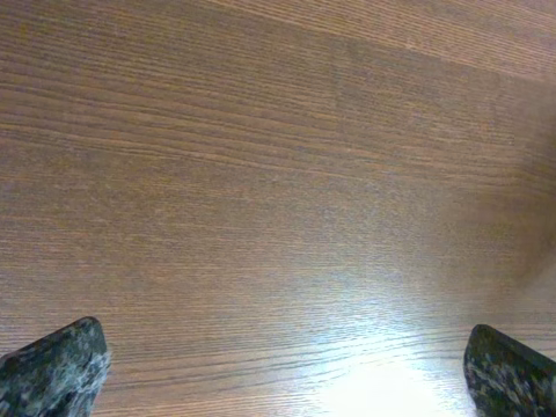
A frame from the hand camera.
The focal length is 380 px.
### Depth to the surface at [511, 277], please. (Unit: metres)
0.352

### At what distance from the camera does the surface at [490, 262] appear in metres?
0.342

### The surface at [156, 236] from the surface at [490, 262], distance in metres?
0.295

